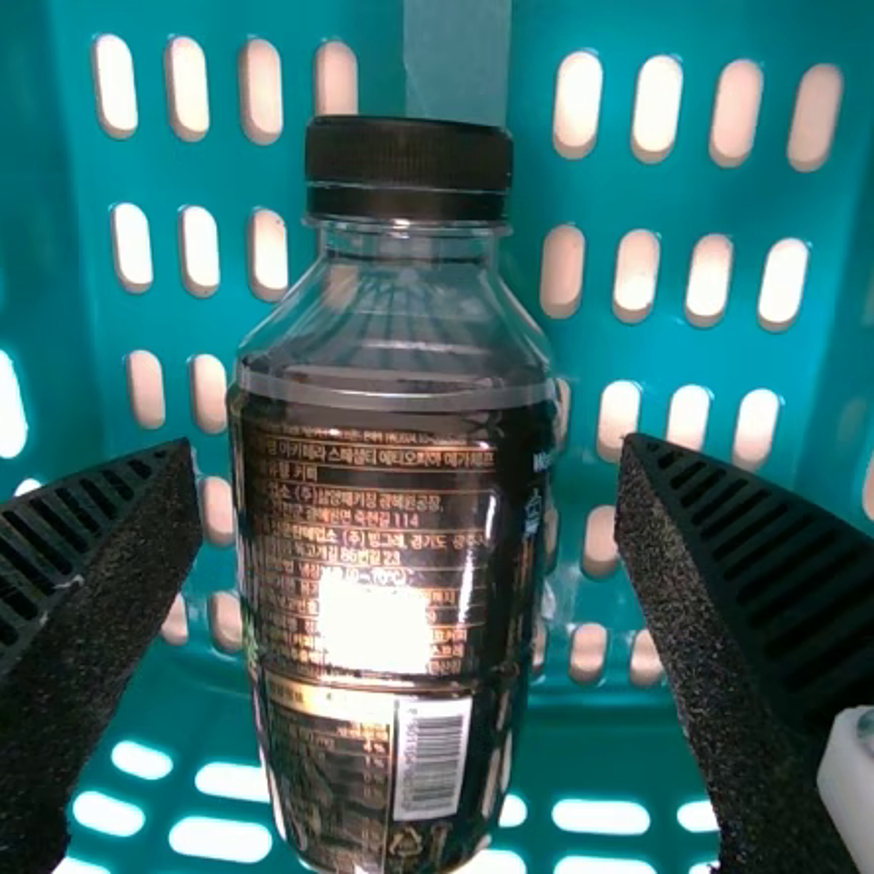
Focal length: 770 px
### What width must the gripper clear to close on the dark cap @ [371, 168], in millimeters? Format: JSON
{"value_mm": 16}

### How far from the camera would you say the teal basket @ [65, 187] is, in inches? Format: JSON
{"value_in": 7.4}

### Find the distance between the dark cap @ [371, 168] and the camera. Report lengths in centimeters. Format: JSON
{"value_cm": 13.1}

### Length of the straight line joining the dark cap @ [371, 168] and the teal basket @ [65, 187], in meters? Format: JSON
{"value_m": 0.102}

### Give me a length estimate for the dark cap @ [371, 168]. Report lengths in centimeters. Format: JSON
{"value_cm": 3.7}

